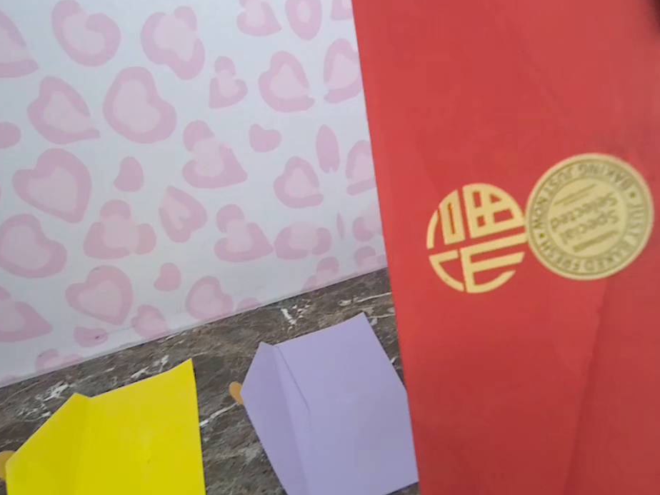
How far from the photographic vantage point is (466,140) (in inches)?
4.54

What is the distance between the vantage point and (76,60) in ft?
1.65

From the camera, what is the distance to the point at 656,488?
3.45 inches

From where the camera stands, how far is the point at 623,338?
9.3 centimetres

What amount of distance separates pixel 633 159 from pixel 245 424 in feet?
1.39

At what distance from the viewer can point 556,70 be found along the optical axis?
0.347ft

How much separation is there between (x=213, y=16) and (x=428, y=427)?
49.9 centimetres

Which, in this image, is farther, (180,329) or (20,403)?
(180,329)

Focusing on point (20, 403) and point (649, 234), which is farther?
point (20, 403)

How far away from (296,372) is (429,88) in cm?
41.1

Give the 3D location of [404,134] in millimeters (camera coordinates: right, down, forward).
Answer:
(19, -26, 123)

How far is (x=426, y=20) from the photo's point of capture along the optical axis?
0.12 meters

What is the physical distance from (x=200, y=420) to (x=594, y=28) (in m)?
0.46

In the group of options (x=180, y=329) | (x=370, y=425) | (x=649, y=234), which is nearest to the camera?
(x=649, y=234)

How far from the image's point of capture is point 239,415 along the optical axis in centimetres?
46.4

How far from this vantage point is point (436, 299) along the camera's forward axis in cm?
11.4

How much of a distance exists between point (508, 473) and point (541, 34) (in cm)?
9.3

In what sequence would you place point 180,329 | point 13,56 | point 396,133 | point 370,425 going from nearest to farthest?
point 396,133, point 370,425, point 13,56, point 180,329

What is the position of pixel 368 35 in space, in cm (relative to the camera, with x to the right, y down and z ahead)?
(1.1, -5.2, 13.0)

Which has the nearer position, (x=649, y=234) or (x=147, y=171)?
(x=649, y=234)

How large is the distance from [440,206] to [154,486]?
1.295ft

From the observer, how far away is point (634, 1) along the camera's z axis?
3.88 inches

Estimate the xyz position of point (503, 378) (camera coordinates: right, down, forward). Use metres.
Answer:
(0.040, 0.028, 0.105)
